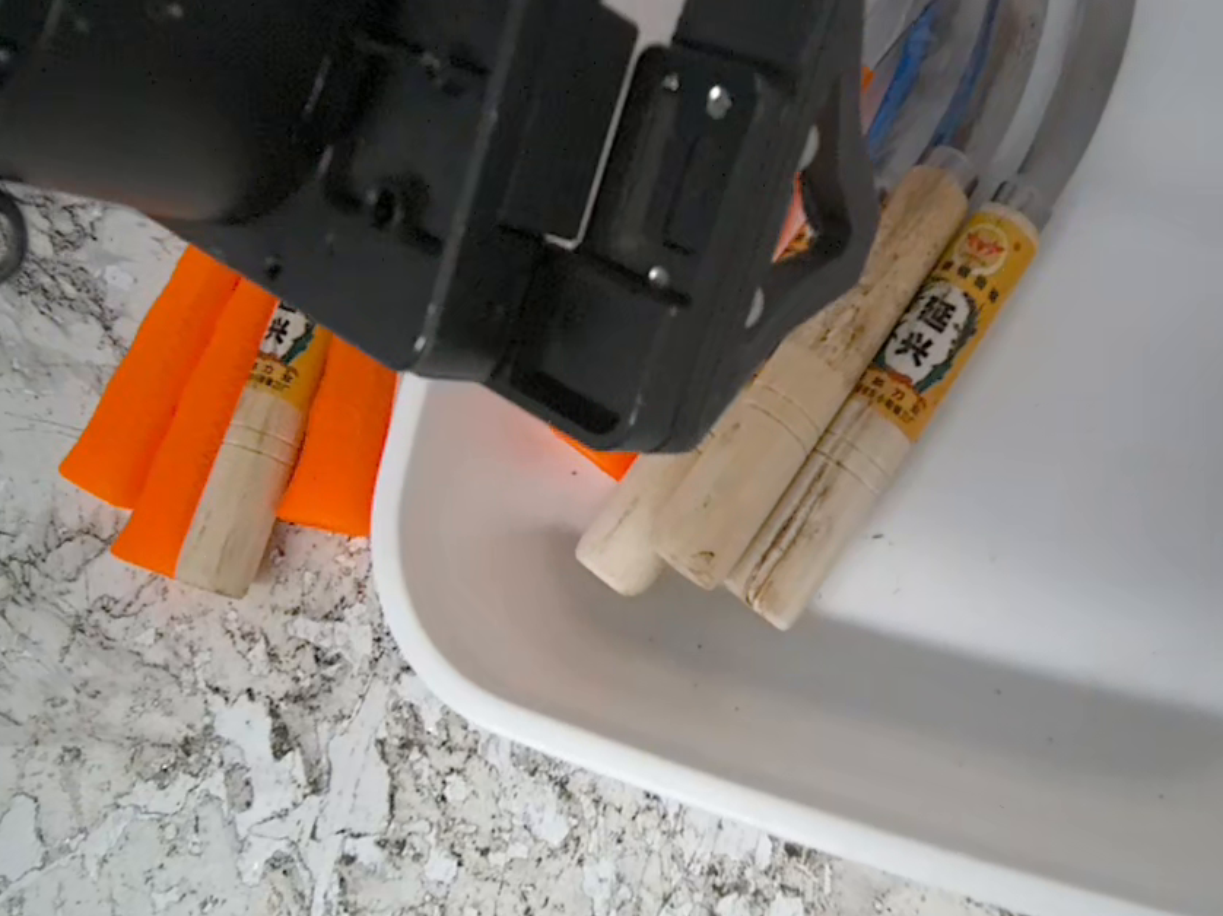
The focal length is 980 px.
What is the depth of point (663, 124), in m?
0.119
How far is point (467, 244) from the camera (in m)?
0.115
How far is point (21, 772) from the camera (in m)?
0.343
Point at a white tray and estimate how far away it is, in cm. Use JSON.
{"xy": [1147, 684], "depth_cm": 26.2}
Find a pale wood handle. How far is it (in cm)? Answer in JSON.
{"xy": [747, 460], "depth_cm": 26.6}
